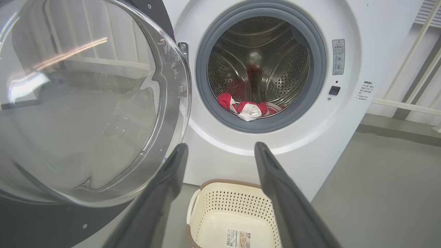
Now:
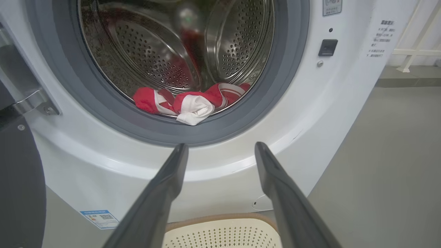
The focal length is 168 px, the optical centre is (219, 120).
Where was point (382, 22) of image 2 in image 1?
[365, 82]
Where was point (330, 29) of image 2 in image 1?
[336, 81]
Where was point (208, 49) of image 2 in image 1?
[263, 79]
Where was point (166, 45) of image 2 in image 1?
[235, 71]
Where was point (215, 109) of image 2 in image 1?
[262, 115]
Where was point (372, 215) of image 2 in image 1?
[369, 233]
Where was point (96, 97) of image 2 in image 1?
[208, 92]
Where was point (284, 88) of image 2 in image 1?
[306, 108]
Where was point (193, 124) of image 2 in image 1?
[247, 120]
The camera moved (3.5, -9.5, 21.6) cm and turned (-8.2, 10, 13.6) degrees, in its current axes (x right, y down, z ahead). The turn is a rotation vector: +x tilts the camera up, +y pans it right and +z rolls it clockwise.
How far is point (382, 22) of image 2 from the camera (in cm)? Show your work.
In image 1: (365, 82)
Lens distortion: too large to triangulate
Depth ≈ 19.1 cm
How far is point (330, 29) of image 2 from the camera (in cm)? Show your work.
In image 1: (336, 81)
Lens distortion: small
Without the rotation = (336, 81) rotated by (8.2, -10, -13.6) degrees = (288, 37)
Shift in x = 288 - 330 = -42 px
Pixels from centre = 288 - 219 = 69 px
Depth = (focal length × move right - pixels from centre × move ahead) / shift = (168 × 3.5 - 69 × 21.6) / (-42) = (588 - 1490.4) / (-42) = -902.4 / (-42) = 21.5 cm
